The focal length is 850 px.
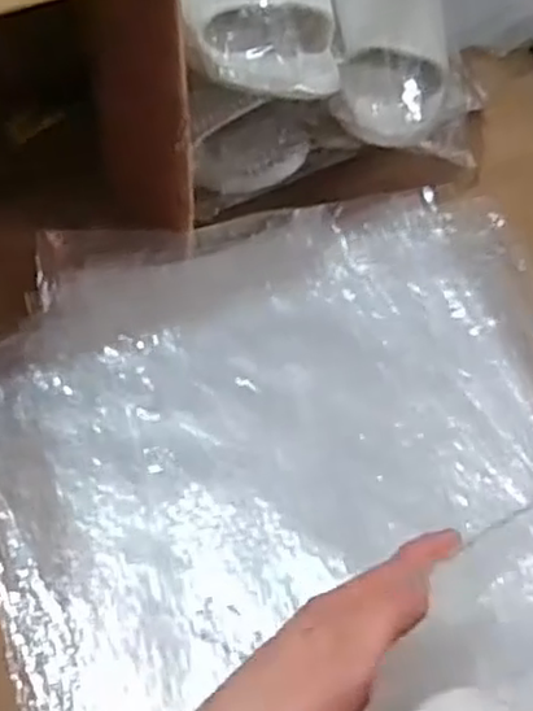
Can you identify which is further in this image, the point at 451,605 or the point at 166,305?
the point at 166,305

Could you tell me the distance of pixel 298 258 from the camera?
24.59 inches

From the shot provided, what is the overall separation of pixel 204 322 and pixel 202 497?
0.14m

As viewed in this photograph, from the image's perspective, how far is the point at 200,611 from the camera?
470 mm

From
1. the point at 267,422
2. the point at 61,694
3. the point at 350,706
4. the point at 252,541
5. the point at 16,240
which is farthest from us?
the point at 16,240

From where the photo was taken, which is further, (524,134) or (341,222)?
(524,134)

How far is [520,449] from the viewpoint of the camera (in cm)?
53.7

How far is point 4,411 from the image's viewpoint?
537 millimetres

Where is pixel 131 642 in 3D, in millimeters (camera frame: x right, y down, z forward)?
(-75, 160, 459)

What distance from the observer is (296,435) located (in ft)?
1.80

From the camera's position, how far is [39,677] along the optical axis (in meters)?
0.44

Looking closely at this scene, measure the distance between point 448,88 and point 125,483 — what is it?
1.280ft

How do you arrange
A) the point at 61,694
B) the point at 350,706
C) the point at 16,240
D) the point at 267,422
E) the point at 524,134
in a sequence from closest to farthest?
the point at 350,706, the point at 61,694, the point at 267,422, the point at 16,240, the point at 524,134

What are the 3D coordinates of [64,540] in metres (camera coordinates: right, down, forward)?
(-0.121, 0.110, 0.492)

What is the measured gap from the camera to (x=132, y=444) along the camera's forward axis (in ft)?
1.75

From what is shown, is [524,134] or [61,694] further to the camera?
[524,134]

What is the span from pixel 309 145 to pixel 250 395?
0.685 ft

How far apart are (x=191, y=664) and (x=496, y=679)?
0.17 meters

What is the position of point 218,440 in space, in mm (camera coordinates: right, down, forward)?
(-31, 55, 541)

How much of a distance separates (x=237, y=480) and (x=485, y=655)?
6.85 inches

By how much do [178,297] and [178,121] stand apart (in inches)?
4.98

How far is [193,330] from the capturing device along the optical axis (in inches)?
23.21

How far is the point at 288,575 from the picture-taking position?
0.48 m
